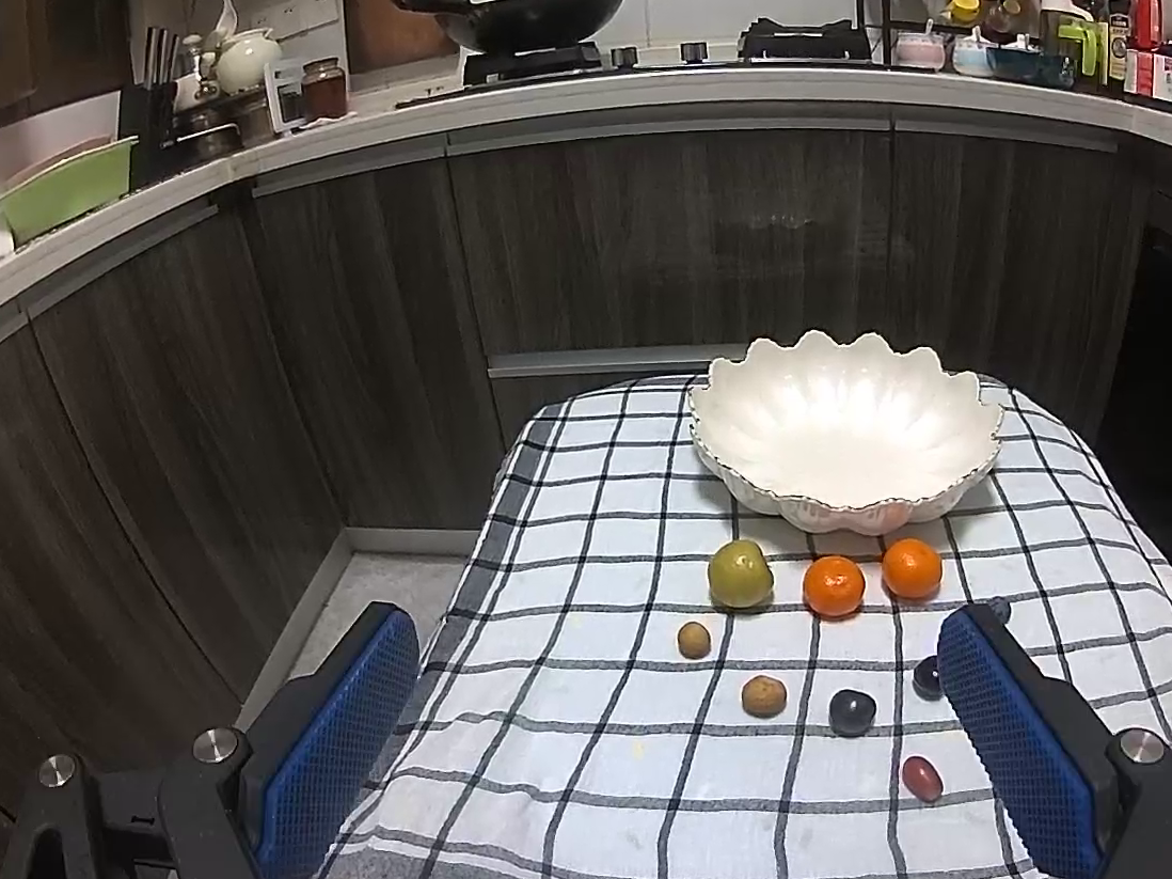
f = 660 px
Prompt: In this frame rotated by 180 degrees, is the red fruit @ x=921, y=779 to the right or left of the green fruit @ x=740, y=573?
Response: left

Prompt: If the green fruit @ x=740, y=573 and the red fruit @ x=921, y=779 exchange spots in this image, where does the green fruit @ x=740, y=573 sit relative to the red fruit @ x=921, y=779, right or left?
Response: right

Prompt: If you convert top-origin pixel y to y-up coordinates using y' = height - y, which has the smaller y', the green fruit @ x=740, y=573 or the red fruit @ x=921, y=779?
Response: the red fruit

Prompt: Which edge of the photo, left or right, is the white scalloped bowl @ x=841, y=442 farther from?
Response: left

Prompt: One statement says the dark plum is right of the image centre; another says it is left. Which should be accepted, the second or the first?
Response: the first

